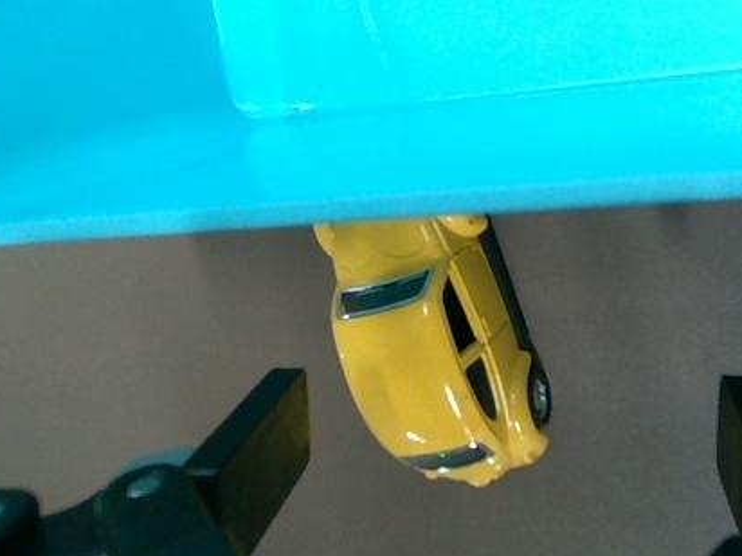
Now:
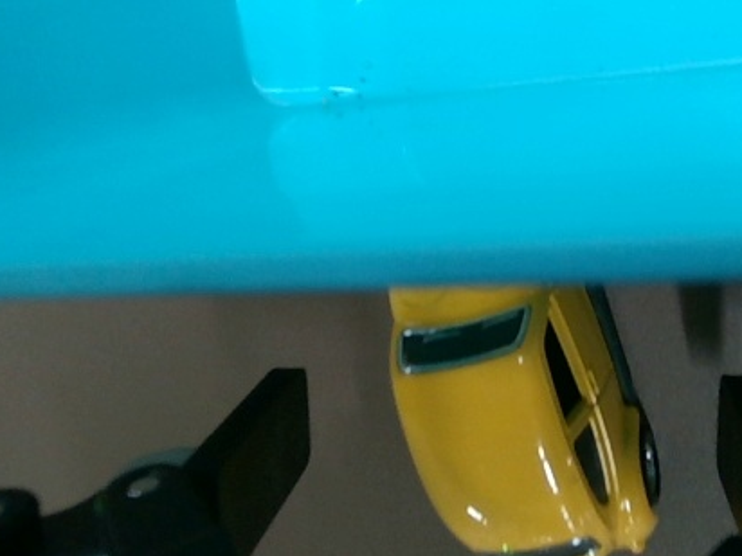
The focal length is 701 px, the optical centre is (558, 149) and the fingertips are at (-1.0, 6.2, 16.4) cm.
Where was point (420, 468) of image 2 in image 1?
[354, 394]
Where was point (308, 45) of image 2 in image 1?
[275, 71]
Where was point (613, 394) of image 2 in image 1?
[506, 339]
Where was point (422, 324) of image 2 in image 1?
[356, 283]
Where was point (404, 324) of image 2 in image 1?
[343, 284]
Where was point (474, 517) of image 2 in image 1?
[395, 430]
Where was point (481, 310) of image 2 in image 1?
[398, 272]
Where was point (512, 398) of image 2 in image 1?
[419, 337]
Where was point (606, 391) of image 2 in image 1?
[498, 335]
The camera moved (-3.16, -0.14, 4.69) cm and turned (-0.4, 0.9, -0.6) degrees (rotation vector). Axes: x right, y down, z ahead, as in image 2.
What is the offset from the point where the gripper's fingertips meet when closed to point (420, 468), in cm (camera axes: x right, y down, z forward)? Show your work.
Same point in image 1: (354, 394)
Lens distortion: small
Corrected for the turn = (354, 394) rotated by (0.4, -0.9, 0.6) degrees = (340, 387)
Shift in y = 387 - 468 = -81 px
Pixels from centre = 387 - 149 = 238 px
Depth = (focal length * move down - pixels from centre * move ahead) / shift = (701 * (-0.14) - 238 * 4.69) / (-81) = (-98.14 - 1116.22) / (-81) = -1214.36 / (-81) = 15.0 cm
Right of the camera = (x - centre x) * depth / focal length = (420 - 558) * 15.0 / 701 = -3.0 cm
Down from the camera = (y - centre y) * depth / focal length = (468 - 149) * 15.0 / 701 = 6.8 cm
From the fingertips = (right, down, depth) - fingertips = (-3.0, 6.8, 15.0) - (-1.0, 6.2, 16.4) = (-2.0, 0.6, -1.4) cm
Between the fingers? yes
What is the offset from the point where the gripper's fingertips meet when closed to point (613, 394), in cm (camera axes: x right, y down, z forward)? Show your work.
Same point in image 1: (506, 339)
Lens distortion: small
Corrected for the turn = (506, 339) rotated by (0.4, -0.9, 0.6) degrees = (493, 333)
Shift in x = 493 - 613 = -120 px
Pixels from centre = 493 - 558 = -65 px
Depth = (focal length * move right - pixels from centre * move ahead) / shift = (701 * (-3.16) - (-65) * 4.69) / (-120) = (-2215.16 - (-304.85)) / (-120) = -1910.31 / (-120) = 15.9 cm
Right of the camera = (x - centre x) * depth / focal length = (613 - 558) * 15.9 / 701 = 1.2 cm
Down from the camera = (y - centre y) * depth / focal length = (394 - 149) * 15.9 / 701 = 5.6 cm
From the fingertips = (right, down, depth) - fingertips = (1.2, 5.6, 15.9) - (-1.0, 6.2, 16.4) = (2.2, -0.6, -0.5) cm
Between the fingers? maybe
